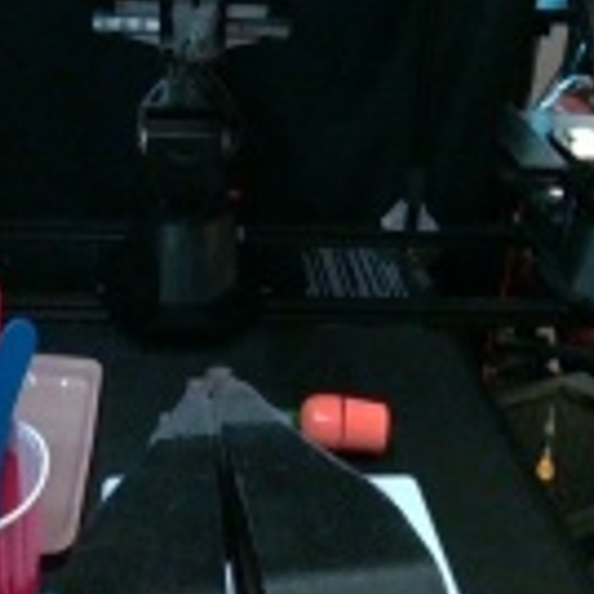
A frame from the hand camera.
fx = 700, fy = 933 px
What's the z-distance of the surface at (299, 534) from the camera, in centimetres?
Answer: 8.5cm
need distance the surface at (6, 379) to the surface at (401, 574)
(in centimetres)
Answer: 38.1cm
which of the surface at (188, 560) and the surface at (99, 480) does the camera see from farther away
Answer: The surface at (99, 480)
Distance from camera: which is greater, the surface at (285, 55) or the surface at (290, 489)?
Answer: The surface at (285, 55)
